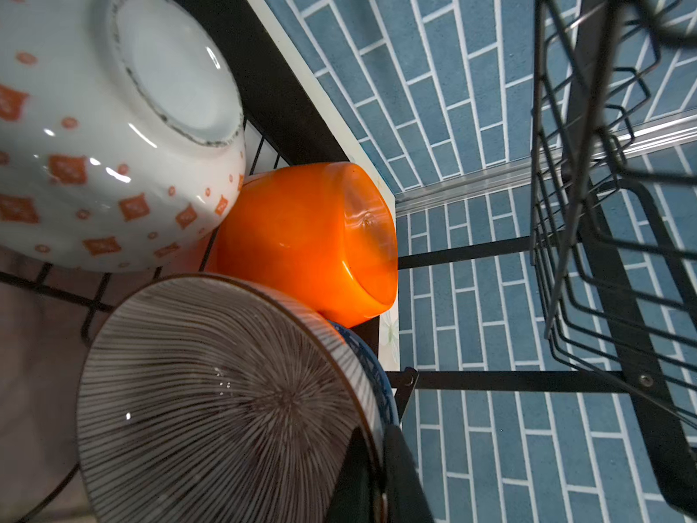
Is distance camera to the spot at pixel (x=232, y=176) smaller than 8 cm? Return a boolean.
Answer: false
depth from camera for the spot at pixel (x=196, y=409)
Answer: ~13.3 cm
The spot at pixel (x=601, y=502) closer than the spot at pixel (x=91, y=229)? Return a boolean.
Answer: false
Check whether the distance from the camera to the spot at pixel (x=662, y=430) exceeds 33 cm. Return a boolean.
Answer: false
